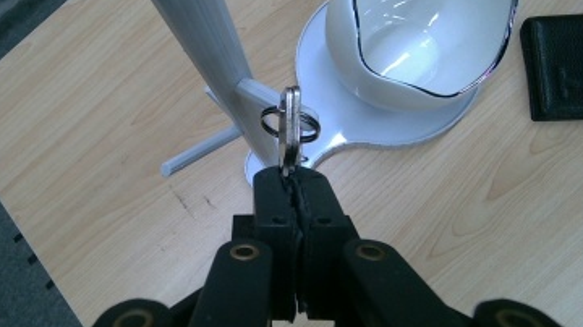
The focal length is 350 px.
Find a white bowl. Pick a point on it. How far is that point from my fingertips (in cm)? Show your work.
Where the fingertips would meet: at (283, 196), depth ≈ 11.2 cm
White bowl: at (417, 34), depth ≈ 31.8 cm
Forward = object depth − fingertip depth = 31.8 − 11.2 = 20.6 cm
Right of the fingertips ≈ 14.2 cm
Down from the fingertips ≈ -13.6 cm
Distance = √(forward² + right² + down²) = √(20.6² + 14.2² + (-13.6)²) = 28.5 cm
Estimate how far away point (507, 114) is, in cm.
30.9
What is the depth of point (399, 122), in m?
0.311
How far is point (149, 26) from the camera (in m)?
0.381
